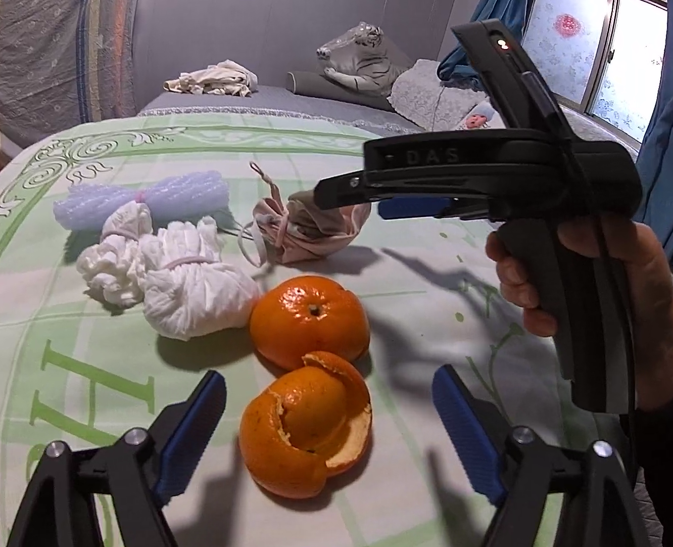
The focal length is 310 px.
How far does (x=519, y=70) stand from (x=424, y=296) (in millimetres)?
168

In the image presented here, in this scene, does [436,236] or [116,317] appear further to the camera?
[436,236]

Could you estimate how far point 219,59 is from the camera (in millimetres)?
1604

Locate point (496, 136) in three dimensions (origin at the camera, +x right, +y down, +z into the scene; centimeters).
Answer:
(6.2, -5.4, 10.1)

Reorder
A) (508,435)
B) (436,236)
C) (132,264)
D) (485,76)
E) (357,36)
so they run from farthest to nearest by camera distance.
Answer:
1. (357,36)
2. (436,236)
3. (132,264)
4. (485,76)
5. (508,435)

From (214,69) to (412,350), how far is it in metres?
1.782

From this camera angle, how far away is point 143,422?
11.1 cm

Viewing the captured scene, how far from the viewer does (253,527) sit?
89 mm

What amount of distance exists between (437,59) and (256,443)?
280.2cm

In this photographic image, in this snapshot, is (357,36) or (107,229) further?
(357,36)

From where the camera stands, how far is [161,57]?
4.698ft

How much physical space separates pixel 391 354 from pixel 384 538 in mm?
106

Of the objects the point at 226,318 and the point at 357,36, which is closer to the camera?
the point at 226,318

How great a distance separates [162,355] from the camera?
14.2 cm

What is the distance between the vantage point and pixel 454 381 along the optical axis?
0.318 ft

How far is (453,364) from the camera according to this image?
7.10 inches

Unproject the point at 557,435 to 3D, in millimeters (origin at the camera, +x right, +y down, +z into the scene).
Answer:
(143, 100, 141)

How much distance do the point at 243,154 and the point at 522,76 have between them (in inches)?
13.33

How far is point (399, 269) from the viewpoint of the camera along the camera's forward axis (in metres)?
0.247

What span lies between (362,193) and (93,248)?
0.561 ft

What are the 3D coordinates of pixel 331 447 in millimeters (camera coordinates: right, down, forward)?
(-2, 71, 113)

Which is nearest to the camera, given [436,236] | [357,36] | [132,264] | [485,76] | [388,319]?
[485,76]

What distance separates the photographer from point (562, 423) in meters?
0.148
